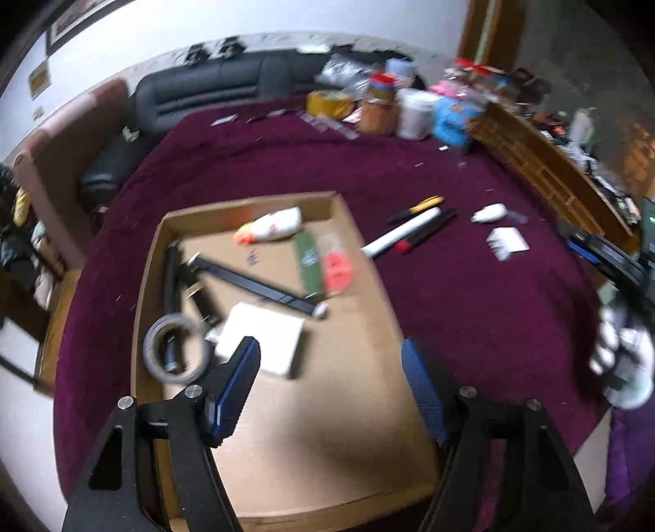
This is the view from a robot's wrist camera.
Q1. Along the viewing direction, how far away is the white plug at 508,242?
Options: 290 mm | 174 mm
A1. 290 mm

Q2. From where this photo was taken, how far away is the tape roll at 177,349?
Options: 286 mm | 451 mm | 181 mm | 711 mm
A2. 181 mm

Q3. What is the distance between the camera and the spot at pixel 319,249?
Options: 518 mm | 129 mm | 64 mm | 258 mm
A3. 258 mm

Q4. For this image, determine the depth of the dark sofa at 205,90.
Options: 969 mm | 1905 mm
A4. 969 mm

